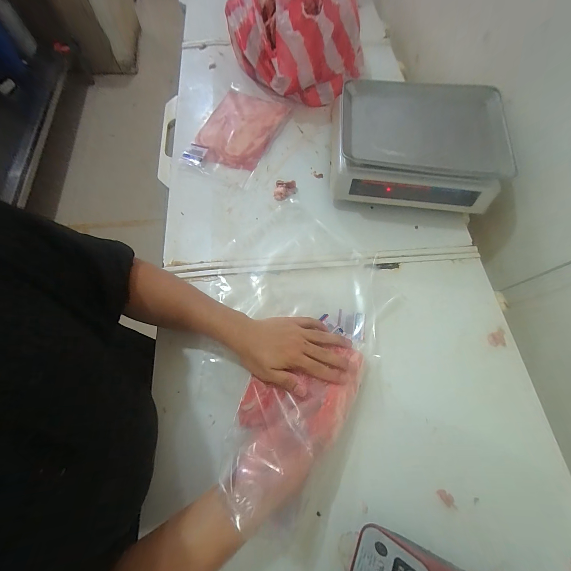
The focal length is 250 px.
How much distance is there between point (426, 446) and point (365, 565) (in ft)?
0.57

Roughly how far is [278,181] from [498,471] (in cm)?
64.4

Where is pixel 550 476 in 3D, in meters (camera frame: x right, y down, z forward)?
(0.408, 0.294, 0.391)

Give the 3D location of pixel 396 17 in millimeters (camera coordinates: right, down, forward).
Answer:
(387, -931, 881)

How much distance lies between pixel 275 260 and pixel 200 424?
0.31 meters

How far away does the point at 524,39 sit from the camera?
1.846ft

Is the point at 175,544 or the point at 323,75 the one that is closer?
the point at 175,544

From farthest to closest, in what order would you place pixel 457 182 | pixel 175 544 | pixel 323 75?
1. pixel 323 75
2. pixel 457 182
3. pixel 175 544

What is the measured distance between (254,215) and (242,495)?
466mm

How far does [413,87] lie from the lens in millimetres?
541

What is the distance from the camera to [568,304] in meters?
0.46

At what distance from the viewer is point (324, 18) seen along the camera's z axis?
0.52m

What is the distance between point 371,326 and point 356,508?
27.1cm

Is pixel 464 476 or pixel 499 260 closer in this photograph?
pixel 464 476

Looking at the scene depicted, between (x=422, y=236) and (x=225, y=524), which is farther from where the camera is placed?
(x=422, y=236)

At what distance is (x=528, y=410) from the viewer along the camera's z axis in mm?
424

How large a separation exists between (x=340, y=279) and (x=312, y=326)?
0.392 feet

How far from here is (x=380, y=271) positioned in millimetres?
504

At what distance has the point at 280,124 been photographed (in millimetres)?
629

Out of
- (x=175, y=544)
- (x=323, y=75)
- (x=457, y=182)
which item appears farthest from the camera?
(x=323, y=75)

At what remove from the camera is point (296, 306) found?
0.47 meters

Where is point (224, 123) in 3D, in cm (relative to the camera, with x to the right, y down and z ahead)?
(-14.4, -38.3, 59.9)

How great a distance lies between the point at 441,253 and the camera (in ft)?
1.73
